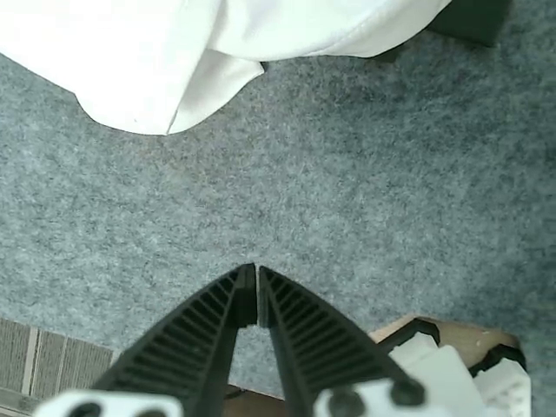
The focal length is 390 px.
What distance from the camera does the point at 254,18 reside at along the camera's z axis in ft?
0.475

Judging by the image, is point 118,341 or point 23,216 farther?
point 118,341

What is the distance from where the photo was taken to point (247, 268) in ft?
0.428

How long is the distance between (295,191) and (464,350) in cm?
14.7

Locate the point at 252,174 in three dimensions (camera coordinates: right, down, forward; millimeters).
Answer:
(-13, -19, 208)

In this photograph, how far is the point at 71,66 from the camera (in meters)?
0.138

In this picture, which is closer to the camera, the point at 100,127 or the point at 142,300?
the point at 100,127

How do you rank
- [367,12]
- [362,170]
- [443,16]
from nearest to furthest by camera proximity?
[367,12]
[443,16]
[362,170]

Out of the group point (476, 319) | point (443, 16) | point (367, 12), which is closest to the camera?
point (367, 12)

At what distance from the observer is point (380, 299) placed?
8.90 inches

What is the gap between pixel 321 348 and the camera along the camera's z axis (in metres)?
0.091

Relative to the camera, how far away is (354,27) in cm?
15.3

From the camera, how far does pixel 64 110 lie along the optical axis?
0.202 m

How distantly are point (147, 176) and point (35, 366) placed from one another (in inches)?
48.94

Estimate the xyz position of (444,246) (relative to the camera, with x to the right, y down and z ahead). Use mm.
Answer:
(91, 20, 214)

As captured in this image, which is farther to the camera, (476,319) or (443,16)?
(476,319)

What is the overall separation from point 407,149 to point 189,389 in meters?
0.160

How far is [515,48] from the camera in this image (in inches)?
7.16

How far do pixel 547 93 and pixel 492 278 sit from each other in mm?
100

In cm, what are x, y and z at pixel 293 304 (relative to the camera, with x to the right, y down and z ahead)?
(0.5, 2.6, 10.9)

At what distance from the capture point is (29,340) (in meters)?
1.162

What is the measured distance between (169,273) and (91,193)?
62 millimetres
